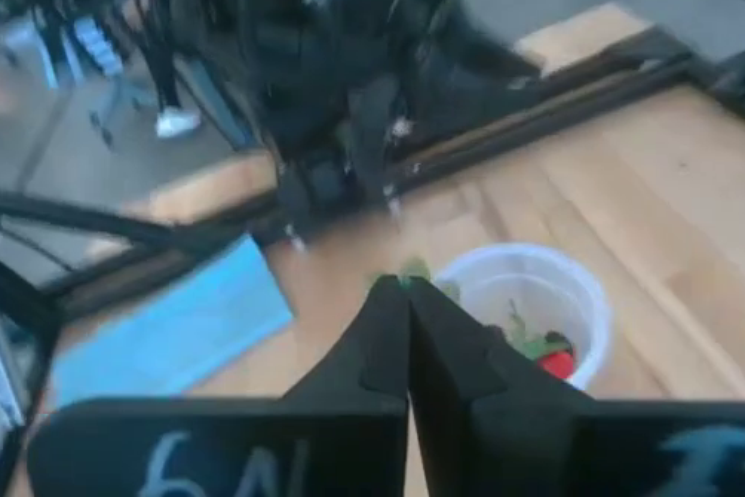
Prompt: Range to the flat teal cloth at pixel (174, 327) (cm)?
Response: 48.4 centimetres.

